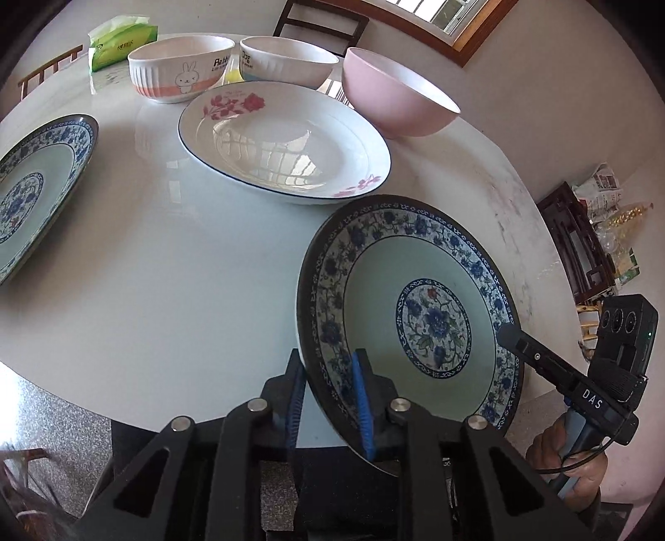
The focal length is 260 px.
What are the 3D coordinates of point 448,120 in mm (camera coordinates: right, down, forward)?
(124, -171, 199)

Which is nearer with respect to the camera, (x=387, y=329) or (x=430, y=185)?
(x=387, y=329)

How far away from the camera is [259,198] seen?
0.158m

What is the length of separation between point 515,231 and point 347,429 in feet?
1.269

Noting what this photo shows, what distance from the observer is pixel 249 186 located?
125mm

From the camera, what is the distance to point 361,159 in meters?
0.198

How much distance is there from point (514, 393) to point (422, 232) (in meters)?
0.145

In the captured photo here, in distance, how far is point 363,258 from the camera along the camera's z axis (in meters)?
0.155

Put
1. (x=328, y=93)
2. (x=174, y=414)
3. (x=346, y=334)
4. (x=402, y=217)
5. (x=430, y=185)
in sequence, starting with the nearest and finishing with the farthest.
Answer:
(x=174, y=414) → (x=346, y=334) → (x=402, y=217) → (x=430, y=185) → (x=328, y=93)

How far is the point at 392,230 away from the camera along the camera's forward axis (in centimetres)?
17.0

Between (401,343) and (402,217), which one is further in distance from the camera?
(402,217)

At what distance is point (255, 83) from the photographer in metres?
0.176

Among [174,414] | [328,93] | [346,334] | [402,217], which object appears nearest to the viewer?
[174,414]

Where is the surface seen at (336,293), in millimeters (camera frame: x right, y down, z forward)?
(5, 3, 138)

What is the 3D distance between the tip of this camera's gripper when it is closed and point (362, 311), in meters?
0.032

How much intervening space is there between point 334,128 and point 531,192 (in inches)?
84.86

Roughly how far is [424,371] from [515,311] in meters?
0.109

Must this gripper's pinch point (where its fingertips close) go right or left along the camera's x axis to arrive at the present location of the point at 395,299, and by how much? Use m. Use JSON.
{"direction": "right", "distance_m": 0.043}

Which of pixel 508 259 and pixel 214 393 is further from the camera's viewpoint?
pixel 508 259

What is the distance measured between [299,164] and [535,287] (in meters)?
0.346

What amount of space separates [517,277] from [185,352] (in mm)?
343

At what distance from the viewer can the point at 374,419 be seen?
0.072 meters

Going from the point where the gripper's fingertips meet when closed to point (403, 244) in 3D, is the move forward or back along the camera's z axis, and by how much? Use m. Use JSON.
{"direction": "forward", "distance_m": 0.043}

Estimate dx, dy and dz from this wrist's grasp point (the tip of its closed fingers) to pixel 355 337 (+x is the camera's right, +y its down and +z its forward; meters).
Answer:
(0.015, -0.008, 0.006)

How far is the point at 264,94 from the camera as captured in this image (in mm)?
187

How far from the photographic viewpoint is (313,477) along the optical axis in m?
0.102

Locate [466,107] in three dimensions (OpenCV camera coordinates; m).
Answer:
(0.735, -0.952, 0.950)
